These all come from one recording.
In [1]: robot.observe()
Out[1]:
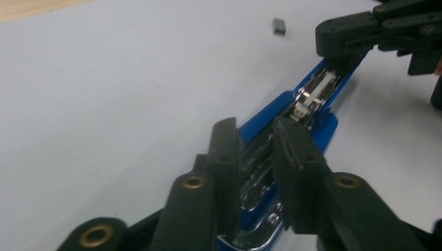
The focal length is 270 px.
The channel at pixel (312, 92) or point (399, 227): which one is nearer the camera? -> point (399, 227)
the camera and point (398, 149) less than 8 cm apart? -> no
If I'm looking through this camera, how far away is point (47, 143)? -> 15.9 cm
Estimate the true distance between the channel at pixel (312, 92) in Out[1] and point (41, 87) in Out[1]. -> 18.7 cm
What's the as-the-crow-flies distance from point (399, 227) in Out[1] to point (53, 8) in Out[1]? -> 36.3 cm
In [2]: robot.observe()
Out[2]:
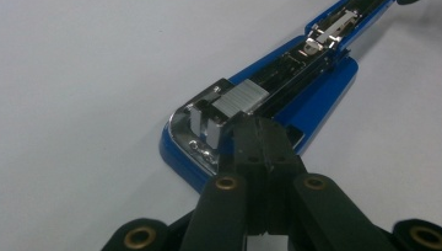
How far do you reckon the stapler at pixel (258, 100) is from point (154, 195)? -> 6.1 cm
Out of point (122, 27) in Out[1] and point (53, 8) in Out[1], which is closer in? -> point (122, 27) in Out[1]
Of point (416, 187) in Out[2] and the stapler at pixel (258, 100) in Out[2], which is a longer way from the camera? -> point (416, 187) in Out[2]
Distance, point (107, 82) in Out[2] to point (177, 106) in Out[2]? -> 4.5 cm
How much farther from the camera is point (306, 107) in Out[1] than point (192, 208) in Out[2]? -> 5.4 cm
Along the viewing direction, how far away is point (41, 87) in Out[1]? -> 18.7 cm
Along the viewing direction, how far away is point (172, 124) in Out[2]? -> 12.2 cm
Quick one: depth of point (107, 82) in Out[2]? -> 15.8 cm
